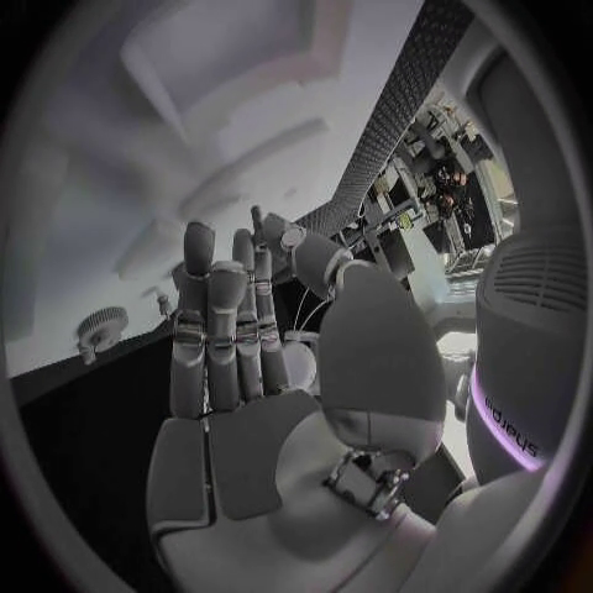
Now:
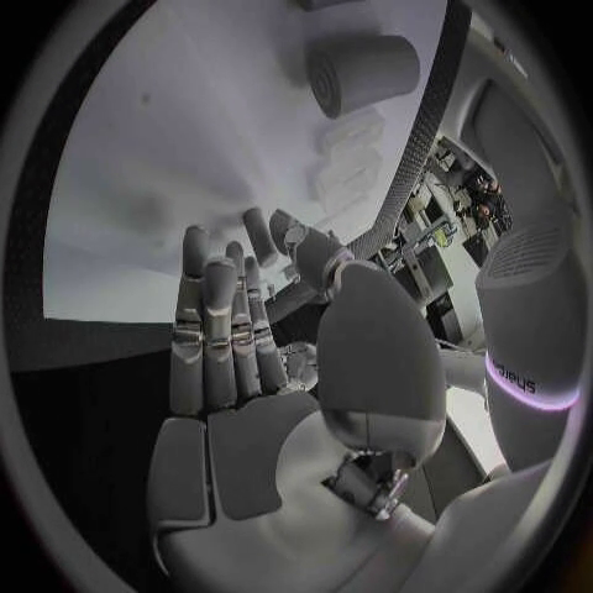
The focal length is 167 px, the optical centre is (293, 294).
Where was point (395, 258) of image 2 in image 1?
[356, 239]
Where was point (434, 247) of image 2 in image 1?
[397, 231]
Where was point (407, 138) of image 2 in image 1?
[413, 33]
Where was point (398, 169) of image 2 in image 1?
[384, 102]
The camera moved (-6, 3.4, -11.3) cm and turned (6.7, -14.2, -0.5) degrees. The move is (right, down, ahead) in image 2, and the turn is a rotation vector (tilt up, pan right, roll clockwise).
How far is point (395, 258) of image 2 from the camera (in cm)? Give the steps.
Match in image 1: (356, 239)
Lens distortion: too large to triangulate
Depth by eye ≈ 110.1 cm
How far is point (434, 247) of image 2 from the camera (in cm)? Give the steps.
Match in image 1: (397, 231)
Lens distortion: too large to triangulate
Depth by eye ≈ 102.5 cm
